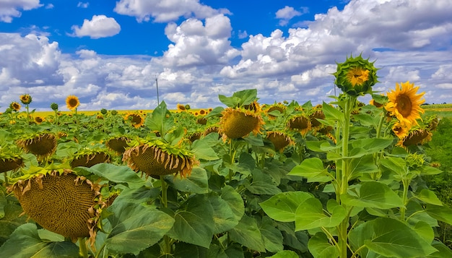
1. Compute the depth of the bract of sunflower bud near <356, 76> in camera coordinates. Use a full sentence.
From the lens, the bract of sunflower bud near <356, 76> is about 4.9 feet away.
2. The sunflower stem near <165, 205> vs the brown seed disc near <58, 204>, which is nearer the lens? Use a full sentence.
Between the sunflower stem near <165, 205> and the brown seed disc near <58, 204>, the lens is nearest to the brown seed disc.
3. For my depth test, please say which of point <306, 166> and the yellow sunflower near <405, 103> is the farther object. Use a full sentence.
Of point <306, 166> and the yellow sunflower near <405, 103>, the one farther from the camera is the yellow sunflower near <405, 103>.
